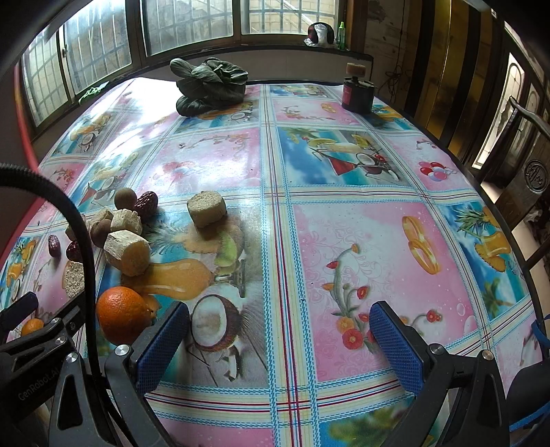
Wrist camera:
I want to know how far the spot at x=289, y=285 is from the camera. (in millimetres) 122 millimetres
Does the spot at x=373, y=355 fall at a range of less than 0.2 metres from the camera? yes
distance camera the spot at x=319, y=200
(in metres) 0.163 metres
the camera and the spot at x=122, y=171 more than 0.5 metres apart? no
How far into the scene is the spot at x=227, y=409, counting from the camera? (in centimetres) 8.1 centimetres
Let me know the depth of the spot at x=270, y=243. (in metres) 0.140 metres
